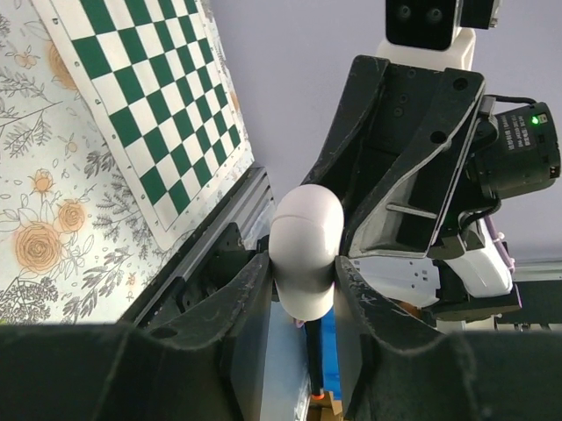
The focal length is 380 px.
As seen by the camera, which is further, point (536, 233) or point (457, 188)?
point (536, 233)

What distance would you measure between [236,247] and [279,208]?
1.666ft

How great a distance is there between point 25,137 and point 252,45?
1.578 ft

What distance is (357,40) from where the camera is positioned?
2.149 ft

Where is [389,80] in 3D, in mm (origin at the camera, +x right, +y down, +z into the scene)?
(64, -76, 218)

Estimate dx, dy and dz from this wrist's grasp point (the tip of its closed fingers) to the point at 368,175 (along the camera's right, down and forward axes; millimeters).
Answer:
(44, -41, 73)

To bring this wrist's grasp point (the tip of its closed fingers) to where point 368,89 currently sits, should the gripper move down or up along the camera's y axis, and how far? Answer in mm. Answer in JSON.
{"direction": "up", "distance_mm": 88}

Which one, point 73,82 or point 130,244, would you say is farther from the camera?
point 130,244

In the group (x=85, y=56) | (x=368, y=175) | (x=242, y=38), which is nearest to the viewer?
(x=368, y=175)

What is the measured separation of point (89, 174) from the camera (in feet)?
1.23

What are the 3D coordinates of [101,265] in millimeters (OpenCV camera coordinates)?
(-173, 53, 377)

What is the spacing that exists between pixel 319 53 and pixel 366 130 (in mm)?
527

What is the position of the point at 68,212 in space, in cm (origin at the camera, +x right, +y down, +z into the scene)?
(-18.9, 0.2, 34.8)

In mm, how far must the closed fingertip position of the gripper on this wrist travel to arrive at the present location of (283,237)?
23

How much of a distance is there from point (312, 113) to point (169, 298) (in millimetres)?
449

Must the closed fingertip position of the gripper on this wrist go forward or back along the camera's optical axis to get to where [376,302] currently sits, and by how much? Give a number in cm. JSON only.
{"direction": "back", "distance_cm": 5.7}

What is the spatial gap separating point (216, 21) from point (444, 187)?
0.63m

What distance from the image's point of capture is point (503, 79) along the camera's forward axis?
62.2cm

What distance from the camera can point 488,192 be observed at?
280 millimetres

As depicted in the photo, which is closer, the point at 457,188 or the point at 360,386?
the point at 360,386

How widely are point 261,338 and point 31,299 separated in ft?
0.92

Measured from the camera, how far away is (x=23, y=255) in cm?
30.6

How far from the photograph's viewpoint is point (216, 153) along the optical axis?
0.62 m

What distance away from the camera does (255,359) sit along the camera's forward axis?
0.09 meters

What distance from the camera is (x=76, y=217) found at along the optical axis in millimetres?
357

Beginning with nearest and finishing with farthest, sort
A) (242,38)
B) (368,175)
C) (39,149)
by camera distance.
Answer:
1. (368,175)
2. (39,149)
3. (242,38)

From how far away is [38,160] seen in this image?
327 millimetres
